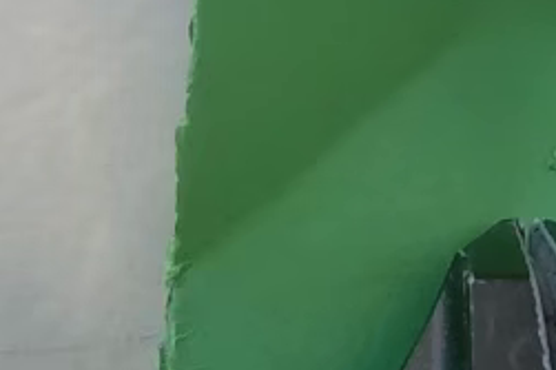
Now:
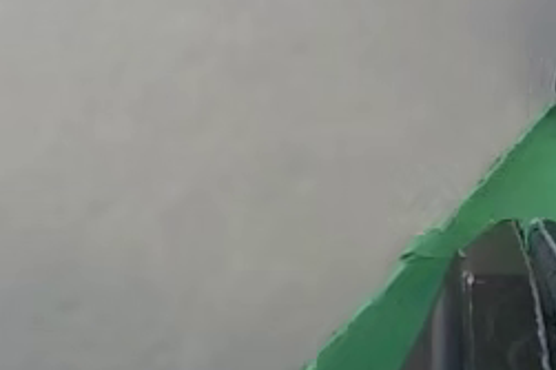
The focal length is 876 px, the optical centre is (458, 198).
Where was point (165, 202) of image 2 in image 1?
[92, 114]
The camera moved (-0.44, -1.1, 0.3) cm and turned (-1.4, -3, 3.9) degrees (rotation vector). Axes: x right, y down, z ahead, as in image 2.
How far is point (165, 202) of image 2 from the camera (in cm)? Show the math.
Match in image 1: (92, 114)
Lens distortion: small
Without the rotation = (92, 114) rotated by (1.4, 3, -3.9) degrees = (139, 117)
Disparity in y = 117 − 202 = -85 px
Pixels from centre = 117 − 198 = -81 px
Depth = (focal length × move down − pixels from centre × move ahead) ÷ disparity = (876 × (-1.1) − (-81) × 0.3) ÷ (-85) = (-963.6 − (-24.3)) ÷ (-85) = -939.3 ÷ (-85) = 11.1 cm
